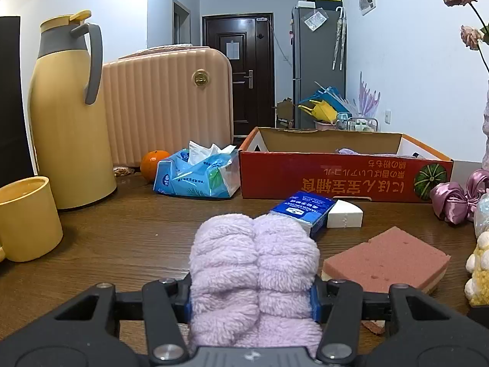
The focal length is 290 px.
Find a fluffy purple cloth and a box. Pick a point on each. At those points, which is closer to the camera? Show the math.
Fluffy purple cloth: pixel (254, 271), depth ≈ 11.0 cm
Box: pixel (394, 167), depth ≈ 36.8 cm
Depths: 11.0 < 36.8
Answer: fluffy purple cloth
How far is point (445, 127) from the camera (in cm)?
108.6
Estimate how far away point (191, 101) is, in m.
0.500
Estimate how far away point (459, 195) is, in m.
0.316
